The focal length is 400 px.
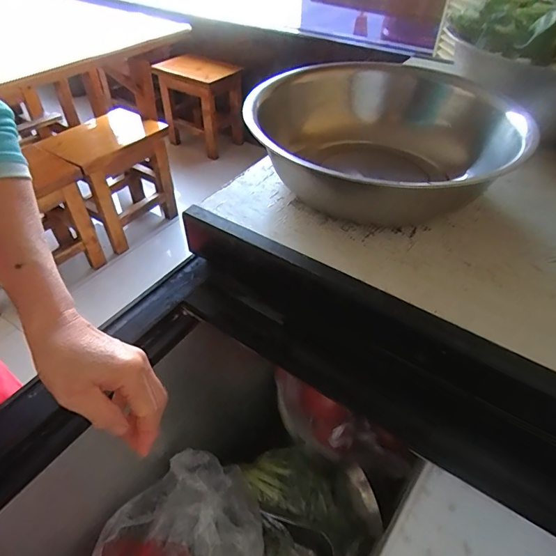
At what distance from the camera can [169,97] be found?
225.4 centimetres

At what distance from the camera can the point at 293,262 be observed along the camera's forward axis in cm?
40.8

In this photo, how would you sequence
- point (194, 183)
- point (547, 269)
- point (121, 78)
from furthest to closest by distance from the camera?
point (194, 183)
point (121, 78)
point (547, 269)

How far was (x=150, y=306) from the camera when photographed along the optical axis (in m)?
0.46

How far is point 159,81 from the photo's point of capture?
223.4 centimetres

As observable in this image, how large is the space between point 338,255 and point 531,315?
7.20 inches

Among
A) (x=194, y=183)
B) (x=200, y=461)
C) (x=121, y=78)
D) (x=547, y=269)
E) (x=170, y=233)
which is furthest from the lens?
(x=194, y=183)

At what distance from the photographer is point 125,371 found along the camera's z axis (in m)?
0.32

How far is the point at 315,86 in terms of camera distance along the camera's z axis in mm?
554

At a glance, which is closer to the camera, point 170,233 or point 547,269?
point 547,269

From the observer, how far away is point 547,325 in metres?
0.36

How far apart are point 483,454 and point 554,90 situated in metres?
0.45

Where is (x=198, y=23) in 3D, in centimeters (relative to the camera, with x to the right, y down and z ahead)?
(-45.7, -145.9, 231.9)

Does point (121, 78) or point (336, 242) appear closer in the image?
point (336, 242)

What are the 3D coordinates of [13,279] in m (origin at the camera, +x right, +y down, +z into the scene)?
(-0.210, 0.001, 0.321)

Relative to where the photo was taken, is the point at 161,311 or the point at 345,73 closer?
the point at 161,311

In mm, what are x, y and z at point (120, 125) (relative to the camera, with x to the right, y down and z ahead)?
(-762, -739, 1963)

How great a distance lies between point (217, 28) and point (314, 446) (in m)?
2.32

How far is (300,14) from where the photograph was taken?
6.039 ft

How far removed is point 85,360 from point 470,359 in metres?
0.31

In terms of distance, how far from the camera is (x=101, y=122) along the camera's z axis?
1.98m

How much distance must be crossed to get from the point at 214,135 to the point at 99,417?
212.0cm

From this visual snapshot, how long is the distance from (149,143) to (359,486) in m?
1.58
